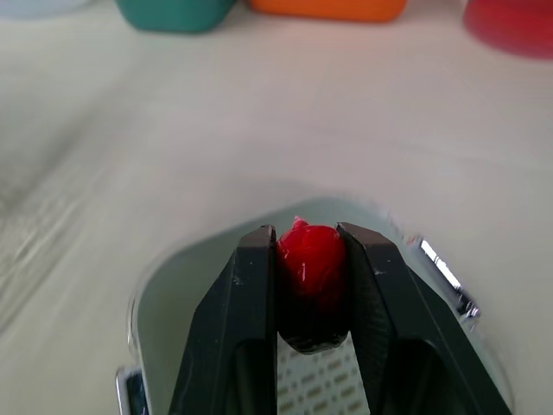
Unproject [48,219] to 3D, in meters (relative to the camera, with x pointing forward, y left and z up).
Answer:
(0.293, 0.200, -0.009)

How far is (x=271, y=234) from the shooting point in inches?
3.26

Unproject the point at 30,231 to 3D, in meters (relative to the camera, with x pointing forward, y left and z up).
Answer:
(0.287, 0.211, -0.019)

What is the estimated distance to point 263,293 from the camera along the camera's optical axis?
0.063 metres

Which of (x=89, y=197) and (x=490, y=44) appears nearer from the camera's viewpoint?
(x=89, y=197)

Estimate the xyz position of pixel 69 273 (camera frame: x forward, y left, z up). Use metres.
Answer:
(0.262, 0.162, -0.051)

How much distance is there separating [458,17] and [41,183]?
546mm

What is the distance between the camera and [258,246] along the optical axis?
0.241 ft

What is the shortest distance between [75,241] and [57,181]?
0.078 metres

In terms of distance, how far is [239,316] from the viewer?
0.061 m

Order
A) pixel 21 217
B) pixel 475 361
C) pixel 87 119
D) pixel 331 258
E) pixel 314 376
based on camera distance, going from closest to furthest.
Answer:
pixel 475 361
pixel 331 258
pixel 314 376
pixel 21 217
pixel 87 119

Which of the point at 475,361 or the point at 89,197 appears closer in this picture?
the point at 475,361

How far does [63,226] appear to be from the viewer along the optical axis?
0.946 ft

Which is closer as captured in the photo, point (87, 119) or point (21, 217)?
point (21, 217)

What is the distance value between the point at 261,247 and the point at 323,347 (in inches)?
1.15

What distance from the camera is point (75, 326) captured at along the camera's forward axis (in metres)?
0.237

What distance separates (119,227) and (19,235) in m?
0.087

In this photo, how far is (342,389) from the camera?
0.194 metres

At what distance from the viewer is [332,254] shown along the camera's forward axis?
0.258 feet

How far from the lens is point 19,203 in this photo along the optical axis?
30.6cm

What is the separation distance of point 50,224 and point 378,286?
31.2 cm

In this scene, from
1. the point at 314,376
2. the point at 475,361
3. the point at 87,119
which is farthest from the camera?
the point at 87,119

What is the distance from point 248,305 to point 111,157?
32.1 cm
